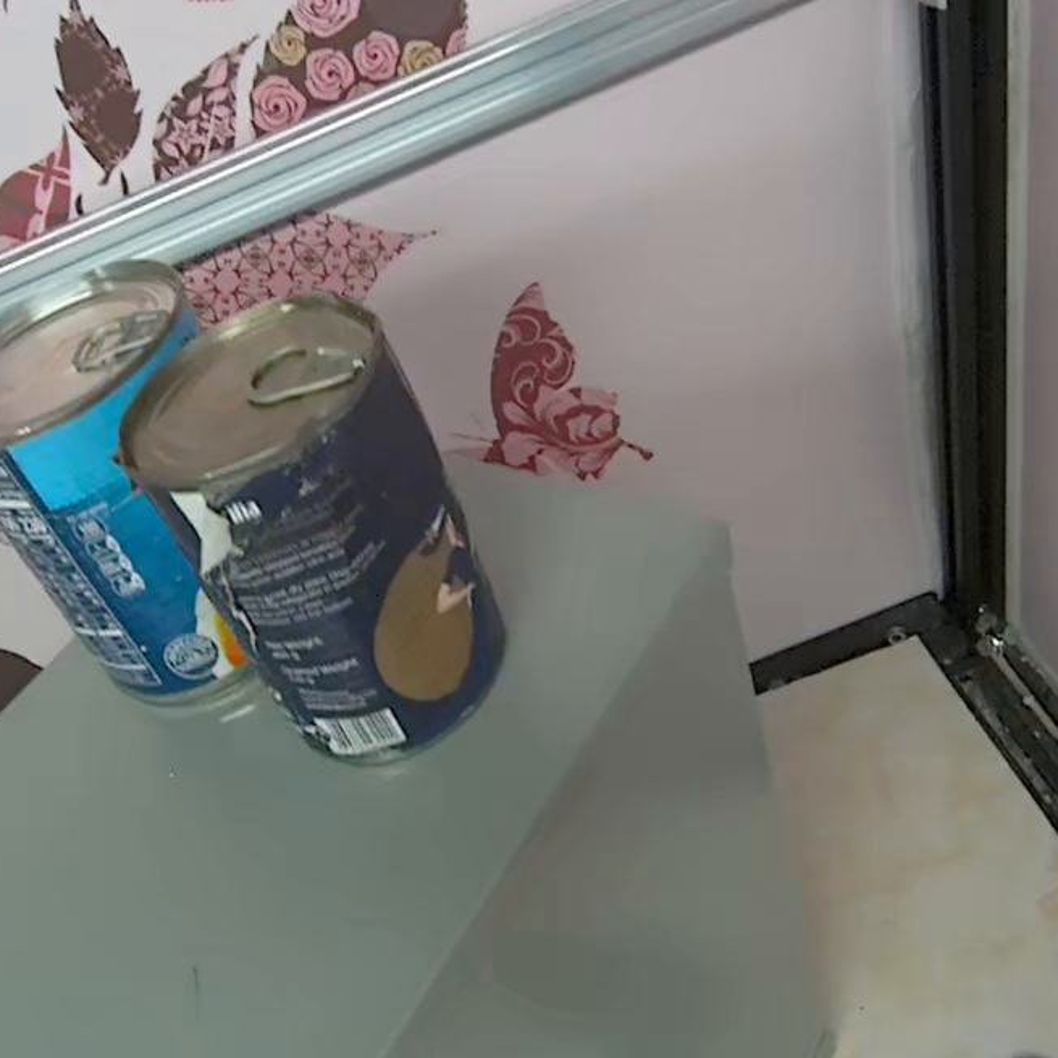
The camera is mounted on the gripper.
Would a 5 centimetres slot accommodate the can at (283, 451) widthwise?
No.
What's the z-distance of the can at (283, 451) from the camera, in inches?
Around 10 inches.
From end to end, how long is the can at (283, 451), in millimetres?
Around 124 millimetres.
